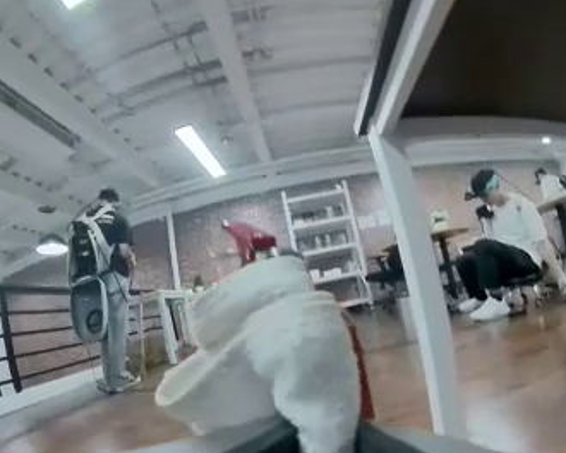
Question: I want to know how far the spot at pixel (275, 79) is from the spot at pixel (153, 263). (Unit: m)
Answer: 3.60

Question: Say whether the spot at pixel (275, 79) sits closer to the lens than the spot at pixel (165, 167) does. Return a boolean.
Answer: true

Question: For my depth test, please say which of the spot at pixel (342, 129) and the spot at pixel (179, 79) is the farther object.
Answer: spot at pixel (342, 129)

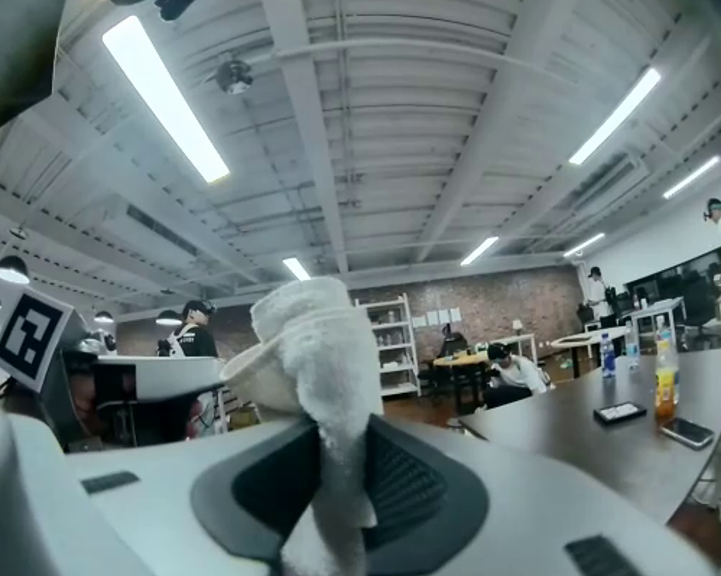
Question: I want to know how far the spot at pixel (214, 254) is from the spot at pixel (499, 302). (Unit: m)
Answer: 5.84

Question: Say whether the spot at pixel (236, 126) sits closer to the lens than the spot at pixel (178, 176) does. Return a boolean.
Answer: true

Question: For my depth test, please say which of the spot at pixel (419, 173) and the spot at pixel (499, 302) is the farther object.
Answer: spot at pixel (499, 302)

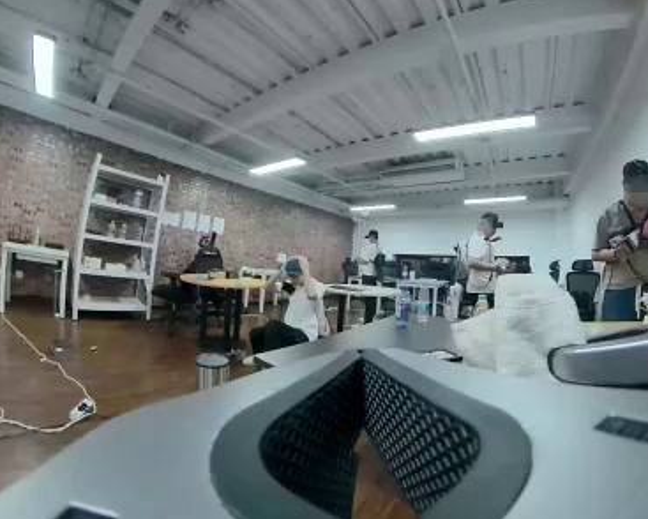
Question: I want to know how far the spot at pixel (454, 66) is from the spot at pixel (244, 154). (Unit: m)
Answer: 3.87

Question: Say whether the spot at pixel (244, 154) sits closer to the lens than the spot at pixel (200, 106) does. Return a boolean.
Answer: false

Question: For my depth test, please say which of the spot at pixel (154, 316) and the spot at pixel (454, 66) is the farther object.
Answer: spot at pixel (154, 316)

